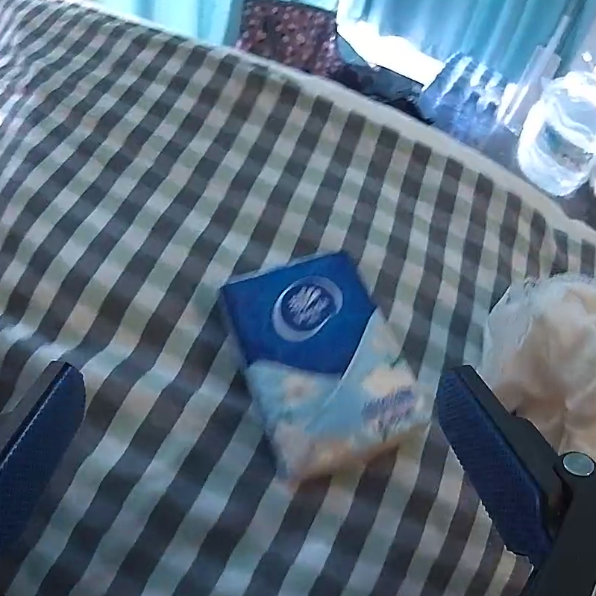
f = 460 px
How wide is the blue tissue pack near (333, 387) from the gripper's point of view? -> 4.8 centimetres
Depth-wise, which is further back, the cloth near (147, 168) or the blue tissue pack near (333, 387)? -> the cloth
